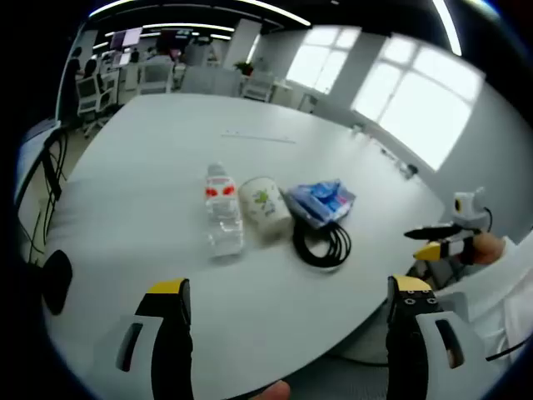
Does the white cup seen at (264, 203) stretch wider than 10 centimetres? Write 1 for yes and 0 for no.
0
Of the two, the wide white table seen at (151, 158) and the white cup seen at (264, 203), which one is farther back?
wide white table
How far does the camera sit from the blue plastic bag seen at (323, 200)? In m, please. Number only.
0.331
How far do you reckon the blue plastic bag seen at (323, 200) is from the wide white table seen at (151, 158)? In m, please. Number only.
0.394
